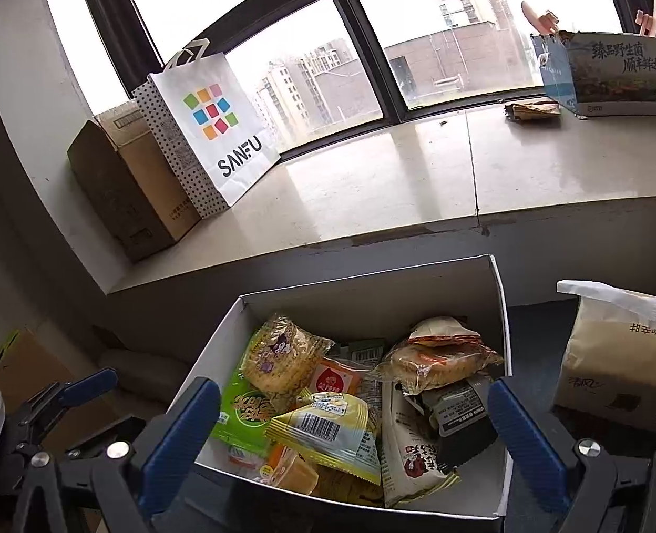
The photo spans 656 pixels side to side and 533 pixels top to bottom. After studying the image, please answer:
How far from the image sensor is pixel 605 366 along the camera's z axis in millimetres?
171

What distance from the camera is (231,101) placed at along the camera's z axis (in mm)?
808

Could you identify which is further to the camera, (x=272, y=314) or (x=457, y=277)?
(x=272, y=314)

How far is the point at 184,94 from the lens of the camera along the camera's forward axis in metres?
0.658

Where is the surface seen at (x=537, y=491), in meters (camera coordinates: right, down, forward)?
(0.056, 0.060, 0.057)

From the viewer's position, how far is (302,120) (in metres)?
0.905

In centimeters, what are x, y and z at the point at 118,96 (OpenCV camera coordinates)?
(-74.8, -61.1, 85.0)

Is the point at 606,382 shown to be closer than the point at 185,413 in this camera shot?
No

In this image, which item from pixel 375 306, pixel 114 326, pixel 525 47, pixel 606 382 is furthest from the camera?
pixel 114 326

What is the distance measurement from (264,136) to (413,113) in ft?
1.450

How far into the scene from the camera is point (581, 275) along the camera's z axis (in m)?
0.283

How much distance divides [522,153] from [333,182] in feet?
1.051

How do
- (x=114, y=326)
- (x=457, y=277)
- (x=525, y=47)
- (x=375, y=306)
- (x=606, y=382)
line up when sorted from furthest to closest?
(x=114, y=326)
(x=525, y=47)
(x=375, y=306)
(x=457, y=277)
(x=606, y=382)

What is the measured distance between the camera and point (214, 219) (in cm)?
73.5

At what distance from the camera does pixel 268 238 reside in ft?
1.582

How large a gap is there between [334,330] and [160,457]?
0.315 metres

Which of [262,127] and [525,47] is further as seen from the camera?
[262,127]

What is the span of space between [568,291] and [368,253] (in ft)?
0.738

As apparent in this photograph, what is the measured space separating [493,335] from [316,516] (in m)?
0.259

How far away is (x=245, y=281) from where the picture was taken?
489 mm

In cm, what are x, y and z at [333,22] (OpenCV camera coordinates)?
(0.1, -64.7, 67.6)

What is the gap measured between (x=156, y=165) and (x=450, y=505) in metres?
0.844

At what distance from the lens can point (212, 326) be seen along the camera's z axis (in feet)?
2.021
